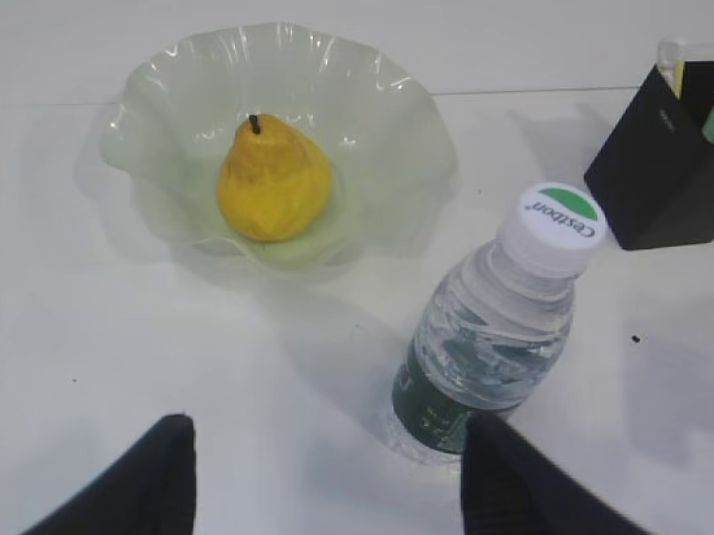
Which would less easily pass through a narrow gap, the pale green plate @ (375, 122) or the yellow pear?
the pale green plate

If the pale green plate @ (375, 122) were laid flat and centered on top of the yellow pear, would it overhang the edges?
yes

